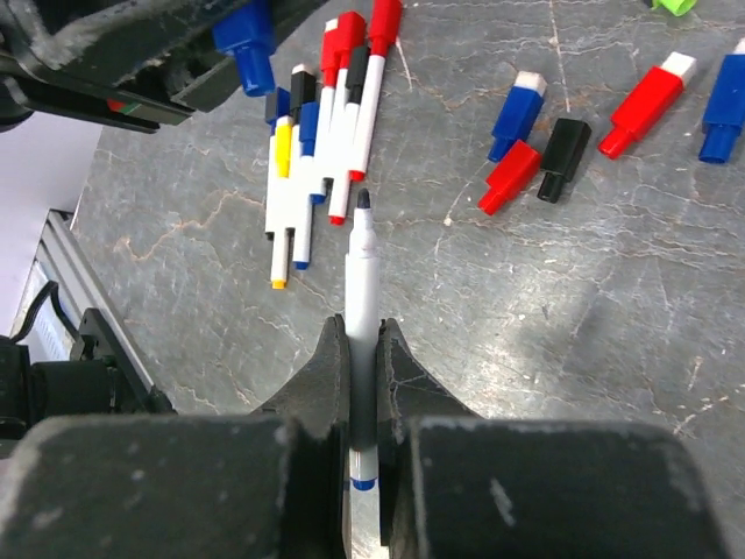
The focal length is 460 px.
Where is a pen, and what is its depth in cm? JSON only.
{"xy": [363, 264], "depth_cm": 11.6}
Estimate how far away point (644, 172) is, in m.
0.177
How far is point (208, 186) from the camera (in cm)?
36.6
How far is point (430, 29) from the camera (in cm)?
24.7
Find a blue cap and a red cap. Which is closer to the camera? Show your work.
Blue cap: pixel (245, 35), depth ~ 11.1 cm
Red cap: pixel (518, 165), depth ~ 19.5 cm
Depths: 11.1 < 19.5
Answer: blue cap
